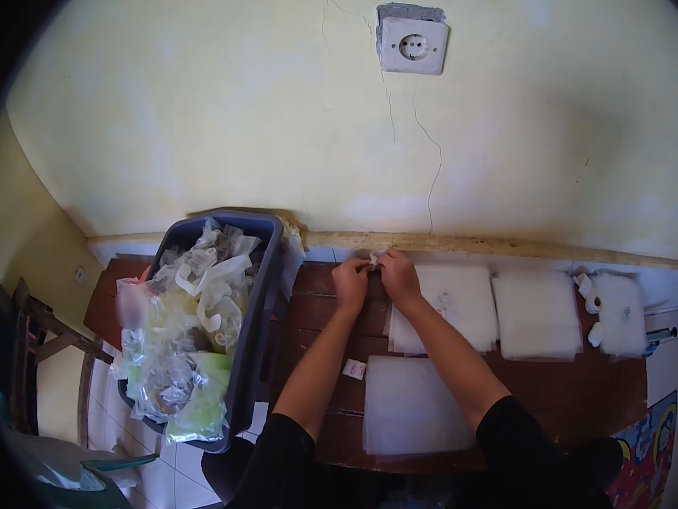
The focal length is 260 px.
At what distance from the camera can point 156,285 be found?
483 millimetres

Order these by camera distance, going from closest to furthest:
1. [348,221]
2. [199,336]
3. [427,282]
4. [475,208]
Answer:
[199,336], [475,208], [427,282], [348,221]

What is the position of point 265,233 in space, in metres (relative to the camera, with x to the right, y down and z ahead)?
(-0.160, -0.046, 0.552)

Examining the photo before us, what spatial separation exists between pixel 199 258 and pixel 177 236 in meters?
0.139

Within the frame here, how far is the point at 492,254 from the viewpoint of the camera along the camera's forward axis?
509mm

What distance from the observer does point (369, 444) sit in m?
0.381

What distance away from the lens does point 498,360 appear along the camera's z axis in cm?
41.1

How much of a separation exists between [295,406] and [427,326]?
0.246 meters

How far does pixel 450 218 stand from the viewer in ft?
1.635

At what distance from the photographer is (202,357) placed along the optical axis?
1.221ft

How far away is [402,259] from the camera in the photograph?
19.02 inches

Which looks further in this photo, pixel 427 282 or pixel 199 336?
pixel 427 282

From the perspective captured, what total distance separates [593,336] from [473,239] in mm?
396

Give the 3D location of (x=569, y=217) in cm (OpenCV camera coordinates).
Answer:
(47.3, -8.6, 37.7)

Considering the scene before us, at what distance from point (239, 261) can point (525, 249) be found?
62.0cm

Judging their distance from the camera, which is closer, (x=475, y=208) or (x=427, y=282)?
(x=475, y=208)

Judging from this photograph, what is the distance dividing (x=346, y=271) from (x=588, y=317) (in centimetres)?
60.1

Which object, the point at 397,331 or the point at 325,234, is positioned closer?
the point at 397,331

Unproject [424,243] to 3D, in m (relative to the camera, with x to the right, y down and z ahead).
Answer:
(0.183, -0.024, 0.540)

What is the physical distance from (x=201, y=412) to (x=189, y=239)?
415 millimetres

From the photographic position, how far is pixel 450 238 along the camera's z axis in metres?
0.535

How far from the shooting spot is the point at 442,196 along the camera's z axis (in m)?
0.453

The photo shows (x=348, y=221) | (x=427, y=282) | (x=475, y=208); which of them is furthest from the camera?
(x=348, y=221)
